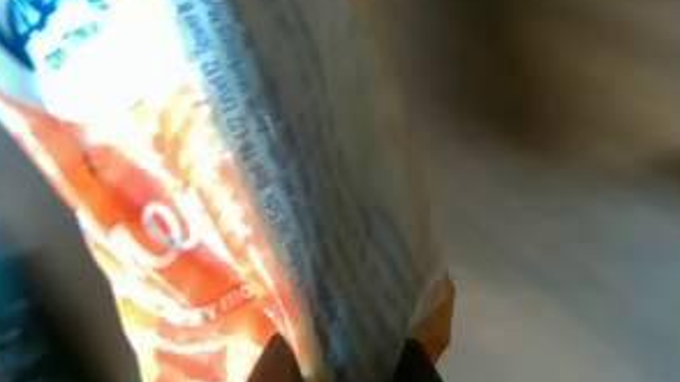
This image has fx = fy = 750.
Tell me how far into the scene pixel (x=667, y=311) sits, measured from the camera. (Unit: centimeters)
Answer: around 10.8 centimeters
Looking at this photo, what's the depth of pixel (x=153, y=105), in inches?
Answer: around 3.0 inches
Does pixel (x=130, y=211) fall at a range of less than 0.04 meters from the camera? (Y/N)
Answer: N
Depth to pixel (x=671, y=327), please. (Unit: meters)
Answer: around 0.108 meters
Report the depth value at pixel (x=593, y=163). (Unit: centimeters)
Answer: around 10.8 centimeters
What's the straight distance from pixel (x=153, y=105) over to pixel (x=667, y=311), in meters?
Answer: around 0.077 meters
